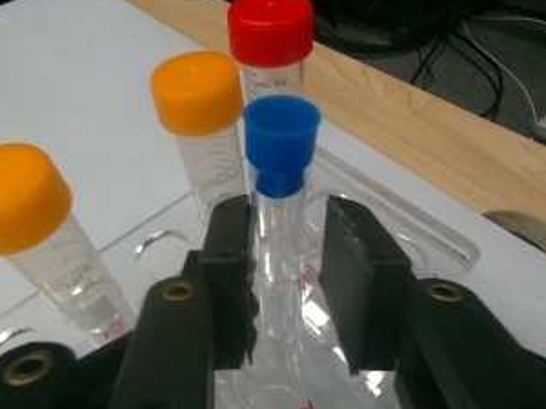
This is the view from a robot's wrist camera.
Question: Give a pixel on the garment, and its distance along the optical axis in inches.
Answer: not in frame

Question: How much distance separates the camera from the surface at (439,42)? A rough figure will do.
Answer: roughly 58 inches

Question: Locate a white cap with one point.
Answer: white cap not found

